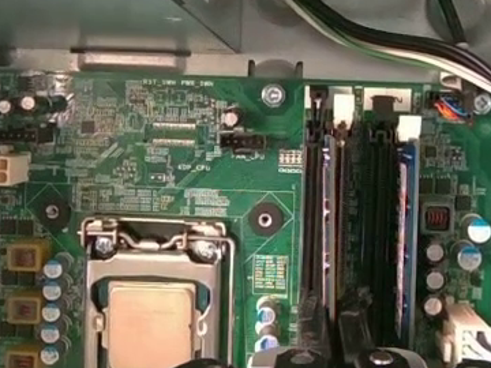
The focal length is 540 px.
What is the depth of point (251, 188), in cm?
18.9
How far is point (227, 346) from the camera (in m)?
0.19
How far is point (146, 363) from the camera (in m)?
0.18
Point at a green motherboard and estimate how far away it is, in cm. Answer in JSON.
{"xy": [177, 150], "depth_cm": 19.0}
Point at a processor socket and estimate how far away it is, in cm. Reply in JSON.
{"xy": [150, 322], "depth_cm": 18.4}
